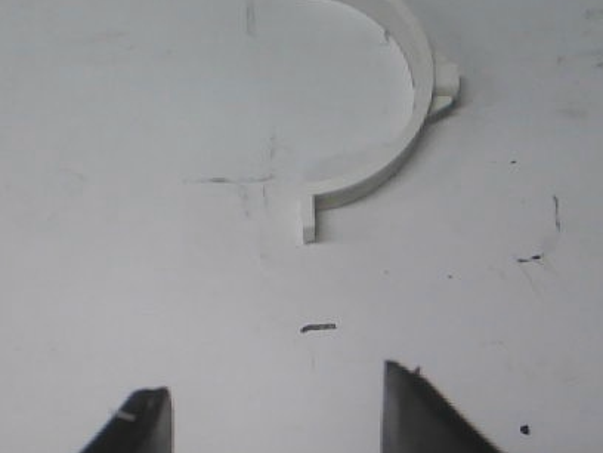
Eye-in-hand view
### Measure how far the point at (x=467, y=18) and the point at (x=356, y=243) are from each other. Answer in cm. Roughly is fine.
13 centimetres.

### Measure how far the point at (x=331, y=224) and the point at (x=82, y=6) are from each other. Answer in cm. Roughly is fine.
17 centimetres.

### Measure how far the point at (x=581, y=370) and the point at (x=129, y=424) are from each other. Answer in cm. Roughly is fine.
26 centimetres.

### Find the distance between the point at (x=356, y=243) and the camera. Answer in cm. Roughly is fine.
33 centimetres.

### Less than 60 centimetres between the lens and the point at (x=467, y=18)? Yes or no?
Yes.

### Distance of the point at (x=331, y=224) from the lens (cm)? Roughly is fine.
33 centimetres.

